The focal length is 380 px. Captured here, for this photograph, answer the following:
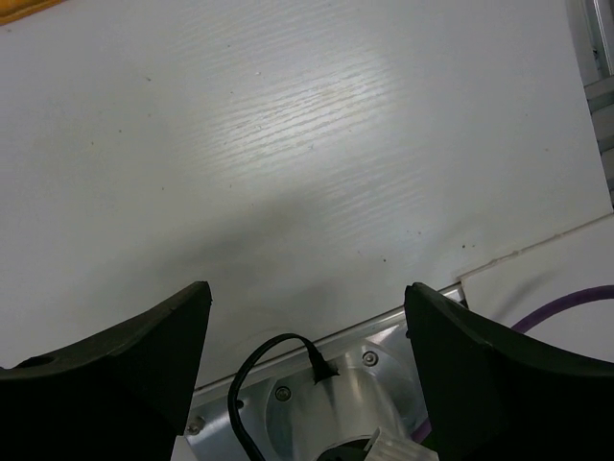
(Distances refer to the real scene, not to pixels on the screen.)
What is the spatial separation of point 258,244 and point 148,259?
68 millimetres

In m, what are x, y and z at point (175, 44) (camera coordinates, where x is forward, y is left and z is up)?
(0.216, 0.080, 0.110)

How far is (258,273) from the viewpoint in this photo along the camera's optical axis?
23.9 cm

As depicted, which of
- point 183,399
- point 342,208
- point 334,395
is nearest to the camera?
point 183,399

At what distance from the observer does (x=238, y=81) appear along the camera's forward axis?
0.728ft

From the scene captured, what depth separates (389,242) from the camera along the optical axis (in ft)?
0.80

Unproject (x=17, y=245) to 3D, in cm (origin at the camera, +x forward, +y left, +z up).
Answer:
(22.4, 17.8, -0.6)

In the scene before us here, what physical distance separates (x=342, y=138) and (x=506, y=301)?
154 millimetres

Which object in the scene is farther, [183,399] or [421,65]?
[421,65]

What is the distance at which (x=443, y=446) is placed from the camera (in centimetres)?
10.8

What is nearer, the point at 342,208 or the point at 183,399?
the point at 183,399

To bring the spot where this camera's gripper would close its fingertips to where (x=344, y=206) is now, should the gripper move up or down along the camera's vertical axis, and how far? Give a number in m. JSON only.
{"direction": "up", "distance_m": 0.040}

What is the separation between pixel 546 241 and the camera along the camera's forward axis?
25.3 cm

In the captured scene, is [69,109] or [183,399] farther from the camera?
[69,109]

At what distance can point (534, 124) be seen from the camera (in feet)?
0.79

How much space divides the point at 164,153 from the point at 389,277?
160 millimetres

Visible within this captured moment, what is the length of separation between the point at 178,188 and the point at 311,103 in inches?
3.74

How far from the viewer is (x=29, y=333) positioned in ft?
0.76

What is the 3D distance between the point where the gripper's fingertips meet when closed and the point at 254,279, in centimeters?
9.7

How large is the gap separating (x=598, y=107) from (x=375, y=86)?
0.522 feet

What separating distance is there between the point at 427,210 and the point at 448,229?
19 mm

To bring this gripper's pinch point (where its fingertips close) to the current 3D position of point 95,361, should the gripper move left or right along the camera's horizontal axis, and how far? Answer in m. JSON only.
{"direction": "left", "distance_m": 0.040}

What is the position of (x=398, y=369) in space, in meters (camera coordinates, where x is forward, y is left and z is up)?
(0.222, -0.050, -0.079)

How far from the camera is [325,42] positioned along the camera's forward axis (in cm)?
22.3

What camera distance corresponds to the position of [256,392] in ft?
0.78

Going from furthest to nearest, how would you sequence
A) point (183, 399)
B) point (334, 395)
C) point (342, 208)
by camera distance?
point (342, 208) > point (334, 395) > point (183, 399)

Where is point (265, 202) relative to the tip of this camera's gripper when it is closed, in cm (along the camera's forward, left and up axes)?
(8.4, 2.7, 4.2)
